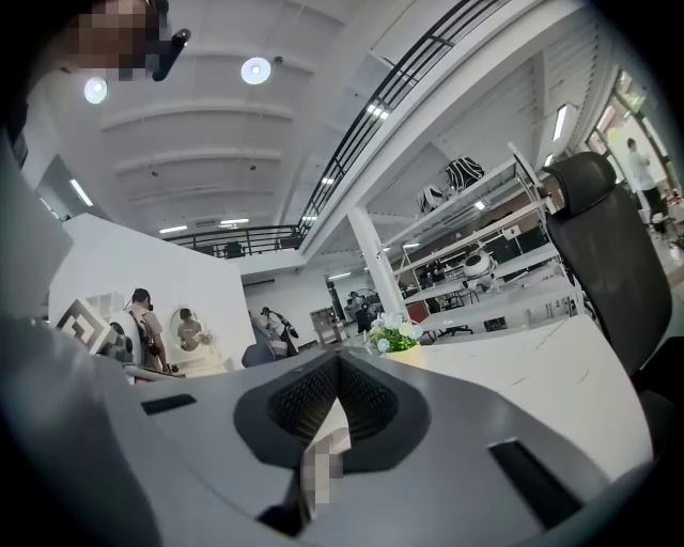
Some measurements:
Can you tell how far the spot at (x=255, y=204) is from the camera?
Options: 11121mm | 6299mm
6299mm
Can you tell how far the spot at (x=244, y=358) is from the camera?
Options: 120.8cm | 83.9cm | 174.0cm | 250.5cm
174.0cm
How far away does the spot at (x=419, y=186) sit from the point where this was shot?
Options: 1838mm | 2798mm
2798mm
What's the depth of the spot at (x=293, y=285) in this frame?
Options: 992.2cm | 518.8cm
518.8cm
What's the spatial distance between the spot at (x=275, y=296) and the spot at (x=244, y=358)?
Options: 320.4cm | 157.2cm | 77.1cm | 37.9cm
320.4cm
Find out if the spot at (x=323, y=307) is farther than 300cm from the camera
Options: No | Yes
Yes
